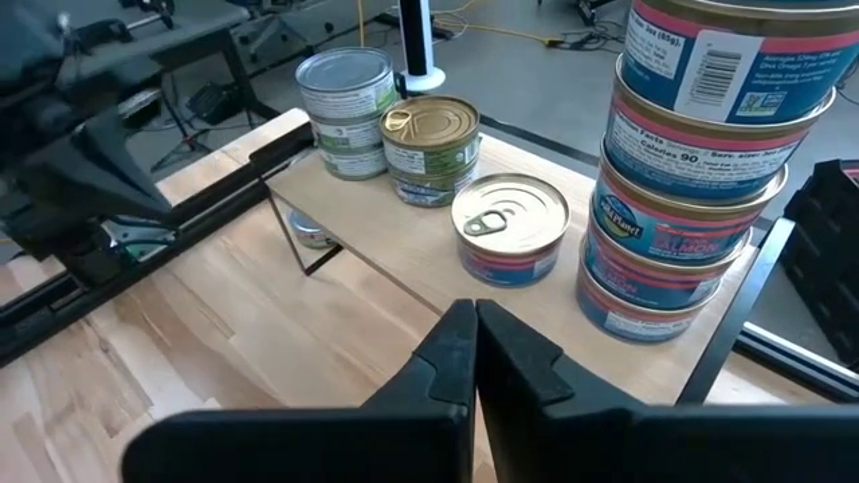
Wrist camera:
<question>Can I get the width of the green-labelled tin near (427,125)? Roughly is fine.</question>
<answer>8 cm</answer>
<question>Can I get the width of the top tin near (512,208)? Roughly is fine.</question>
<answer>9 cm</answer>
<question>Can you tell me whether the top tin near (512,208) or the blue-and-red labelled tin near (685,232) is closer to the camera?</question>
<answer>the blue-and-red labelled tin</answer>
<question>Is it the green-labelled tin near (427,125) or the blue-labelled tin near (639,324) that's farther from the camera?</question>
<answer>the green-labelled tin</answer>
